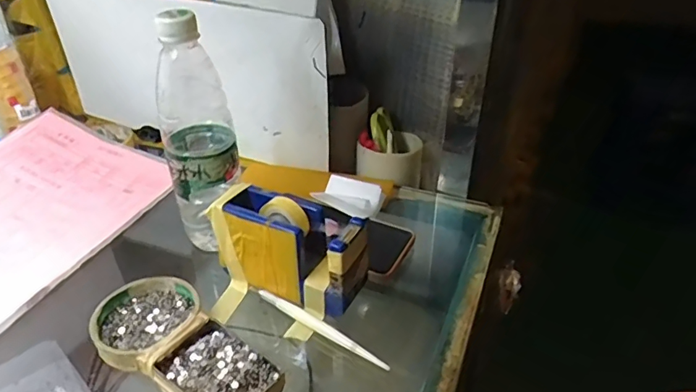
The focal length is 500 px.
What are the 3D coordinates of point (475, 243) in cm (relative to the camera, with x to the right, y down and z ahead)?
(13.2, 4.9, 51.2)

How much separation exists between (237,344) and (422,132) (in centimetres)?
38.0

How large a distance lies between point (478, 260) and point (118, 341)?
0.334 m

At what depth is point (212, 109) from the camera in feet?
1.535

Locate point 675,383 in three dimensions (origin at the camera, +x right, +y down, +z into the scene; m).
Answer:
(1.014, 0.580, 1.533)

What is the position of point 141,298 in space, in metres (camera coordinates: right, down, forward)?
(-0.183, 0.091, 0.440)

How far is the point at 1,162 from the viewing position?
1.949 ft

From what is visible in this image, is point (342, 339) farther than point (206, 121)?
No

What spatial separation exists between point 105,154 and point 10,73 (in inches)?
5.86

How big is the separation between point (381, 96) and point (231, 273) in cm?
34.6

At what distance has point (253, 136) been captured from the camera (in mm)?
646

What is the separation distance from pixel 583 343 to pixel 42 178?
61.61 inches

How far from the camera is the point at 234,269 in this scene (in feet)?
1.502

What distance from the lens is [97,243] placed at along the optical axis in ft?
1.692

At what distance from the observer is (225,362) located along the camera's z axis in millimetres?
379

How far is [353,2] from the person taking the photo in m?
0.636

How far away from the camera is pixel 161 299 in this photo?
436 mm

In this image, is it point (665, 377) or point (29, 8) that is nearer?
point (29, 8)

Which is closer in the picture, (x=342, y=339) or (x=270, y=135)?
(x=342, y=339)

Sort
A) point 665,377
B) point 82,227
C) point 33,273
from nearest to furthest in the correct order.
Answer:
1. point 33,273
2. point 82,227
3. point 665,377

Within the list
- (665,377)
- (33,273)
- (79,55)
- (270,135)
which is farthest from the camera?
(665,377)

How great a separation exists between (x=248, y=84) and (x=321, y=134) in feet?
0.358

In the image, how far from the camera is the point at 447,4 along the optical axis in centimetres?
55.6
